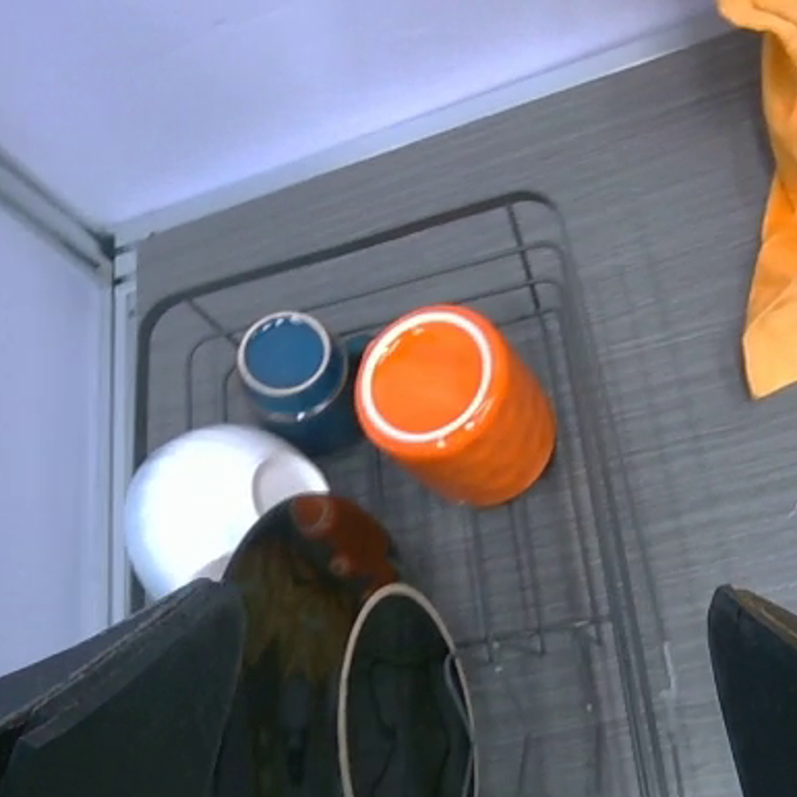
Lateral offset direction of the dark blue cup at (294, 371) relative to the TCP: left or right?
Left
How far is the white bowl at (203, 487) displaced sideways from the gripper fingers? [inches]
5.5 in to the left
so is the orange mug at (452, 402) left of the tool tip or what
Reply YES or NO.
YES
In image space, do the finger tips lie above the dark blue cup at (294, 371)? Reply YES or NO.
NO
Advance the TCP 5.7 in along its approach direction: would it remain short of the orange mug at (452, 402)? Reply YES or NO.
YES
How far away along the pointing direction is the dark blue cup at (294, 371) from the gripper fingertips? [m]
0.253 m
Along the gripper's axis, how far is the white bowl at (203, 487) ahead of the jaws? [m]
0.184 m
